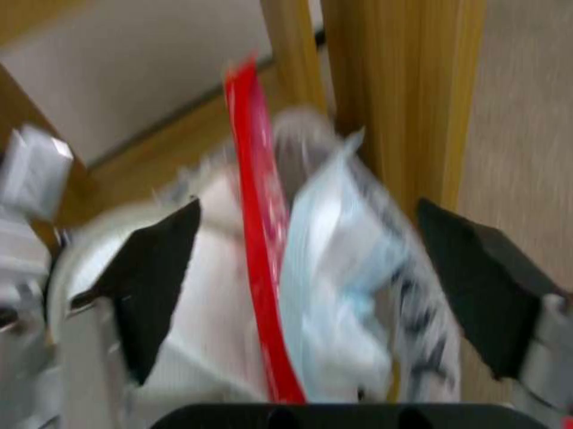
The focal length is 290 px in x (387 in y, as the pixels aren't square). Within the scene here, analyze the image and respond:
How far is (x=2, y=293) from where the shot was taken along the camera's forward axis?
196mm

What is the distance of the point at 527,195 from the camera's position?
0.478m

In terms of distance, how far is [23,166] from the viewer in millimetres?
198

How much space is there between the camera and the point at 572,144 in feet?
1.628

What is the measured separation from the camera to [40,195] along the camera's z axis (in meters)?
0.207

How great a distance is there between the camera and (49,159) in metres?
0.205

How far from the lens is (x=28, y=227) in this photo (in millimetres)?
209

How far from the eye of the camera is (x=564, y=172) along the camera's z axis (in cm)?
47.7
